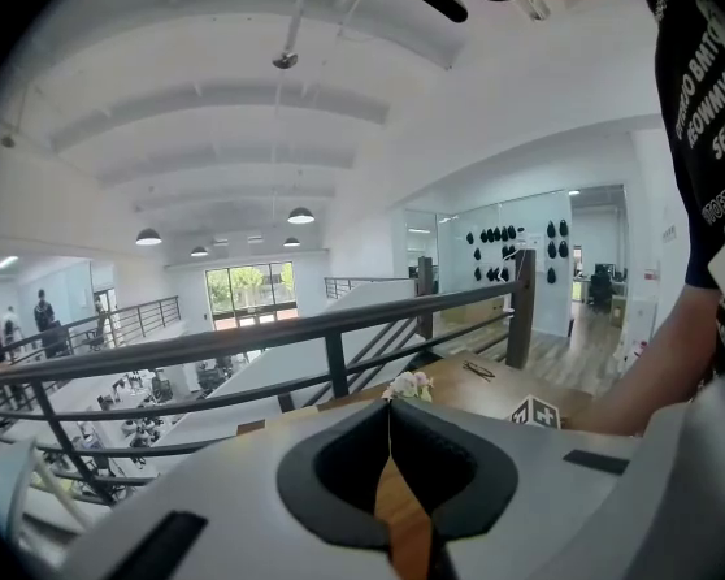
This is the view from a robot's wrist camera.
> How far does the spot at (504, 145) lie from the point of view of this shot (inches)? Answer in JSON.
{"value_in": 49.7}
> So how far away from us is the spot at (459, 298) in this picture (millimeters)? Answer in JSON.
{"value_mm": 928}
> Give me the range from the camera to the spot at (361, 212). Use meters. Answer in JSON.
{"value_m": 4.022}
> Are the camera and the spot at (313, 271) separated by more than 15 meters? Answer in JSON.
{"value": false}
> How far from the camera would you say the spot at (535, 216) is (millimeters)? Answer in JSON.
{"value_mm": 2424}
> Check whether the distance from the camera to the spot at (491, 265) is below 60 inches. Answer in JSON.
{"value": false}
